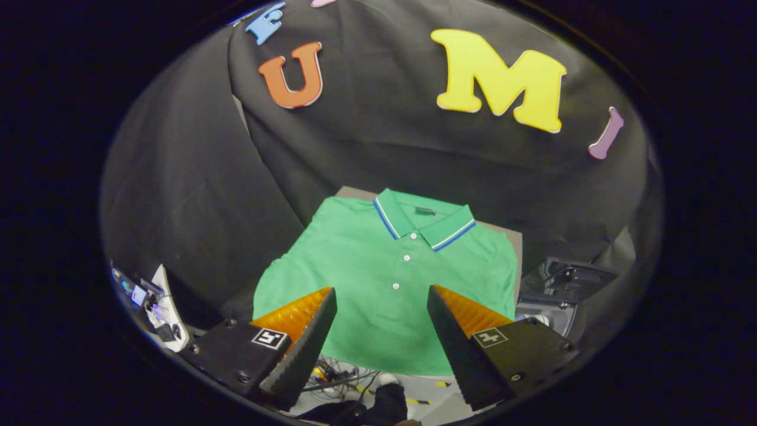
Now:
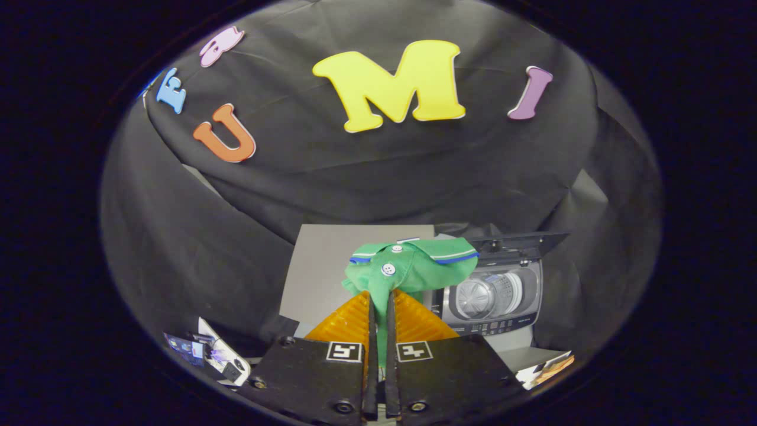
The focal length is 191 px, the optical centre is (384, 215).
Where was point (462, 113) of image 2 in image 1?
[558, 129]
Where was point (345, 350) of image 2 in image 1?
on the gripper
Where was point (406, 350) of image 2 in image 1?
on the gripper
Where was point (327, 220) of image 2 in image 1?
hidden
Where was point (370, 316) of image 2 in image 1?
on the gripper
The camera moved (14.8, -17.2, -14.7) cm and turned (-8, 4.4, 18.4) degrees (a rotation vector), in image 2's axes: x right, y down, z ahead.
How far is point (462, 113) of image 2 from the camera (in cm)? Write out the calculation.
In image 1: (558, 129)
Lens distortion: too large to triangulate
Depth ~ 43.0 cm
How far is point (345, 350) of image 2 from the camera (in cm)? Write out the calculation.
In image 1: it moves with the camera, so can't triangulate
Depth ~ 6.1 cm
